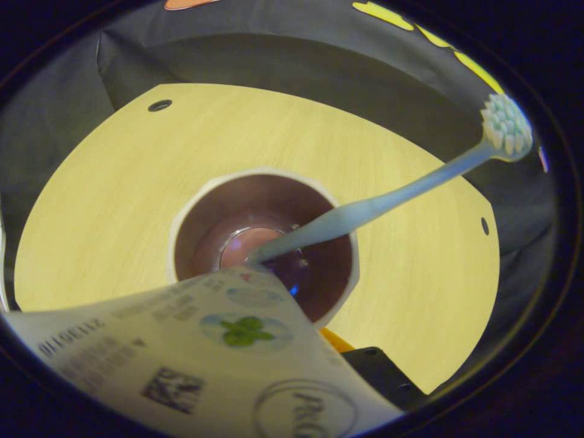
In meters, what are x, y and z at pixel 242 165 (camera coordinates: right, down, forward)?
(-0.065, -0.082, 0.247)

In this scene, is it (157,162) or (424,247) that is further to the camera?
(424,247)

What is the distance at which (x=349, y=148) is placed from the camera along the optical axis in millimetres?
310

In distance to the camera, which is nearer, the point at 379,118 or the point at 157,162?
the point at 157,162

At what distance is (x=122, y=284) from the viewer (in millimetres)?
148

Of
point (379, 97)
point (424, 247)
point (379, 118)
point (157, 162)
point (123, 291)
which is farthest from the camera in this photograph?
point (379, 118)

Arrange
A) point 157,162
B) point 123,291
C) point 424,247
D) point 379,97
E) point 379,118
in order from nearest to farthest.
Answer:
point 123,291
point 157,162
point 424,247
point 379,97
point 379,118

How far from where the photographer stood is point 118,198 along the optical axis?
0.187 metres

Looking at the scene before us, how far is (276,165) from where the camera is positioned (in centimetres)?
25.9

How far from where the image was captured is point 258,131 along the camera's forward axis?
283 millimetres

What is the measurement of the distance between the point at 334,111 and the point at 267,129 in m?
0.189

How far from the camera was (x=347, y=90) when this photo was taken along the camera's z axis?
31.0 centimetres

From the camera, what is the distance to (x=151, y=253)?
174mm

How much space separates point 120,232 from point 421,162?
1.896 ft

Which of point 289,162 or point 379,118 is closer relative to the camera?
point 289,162

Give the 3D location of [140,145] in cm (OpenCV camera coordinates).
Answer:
(-24.7, -14.7, 22.9)

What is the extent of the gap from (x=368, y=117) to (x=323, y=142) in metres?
0.178

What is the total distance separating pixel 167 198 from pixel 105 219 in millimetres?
104

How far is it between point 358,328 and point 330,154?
282 mm

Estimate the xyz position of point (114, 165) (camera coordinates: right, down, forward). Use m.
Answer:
(-0.281, -0.104, 0.203)

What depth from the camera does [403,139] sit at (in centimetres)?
38.5

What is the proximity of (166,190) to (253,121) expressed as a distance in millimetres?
196

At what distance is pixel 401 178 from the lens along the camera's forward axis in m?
0.313
